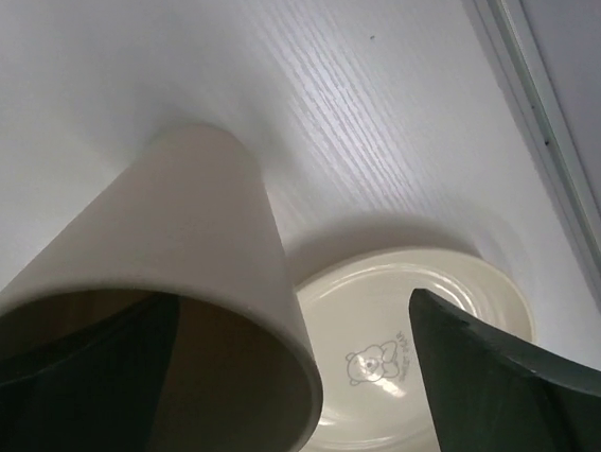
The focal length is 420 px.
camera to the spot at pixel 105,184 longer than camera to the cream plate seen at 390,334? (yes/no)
no
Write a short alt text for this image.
Gripper fingers over a pale cup and a cream plate on a white surface.
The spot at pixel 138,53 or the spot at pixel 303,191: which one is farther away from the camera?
spot at pixel 303,191
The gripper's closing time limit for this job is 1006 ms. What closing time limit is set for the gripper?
1006 ms
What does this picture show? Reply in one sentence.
A close view from above of a pale, cup-like container and a cream plate with a small bear drawing, both on a white surface, with dark gripper fingers at the lower edges.
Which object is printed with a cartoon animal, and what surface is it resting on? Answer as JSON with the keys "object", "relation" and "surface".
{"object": "cream plate", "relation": "on", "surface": "white surface"}
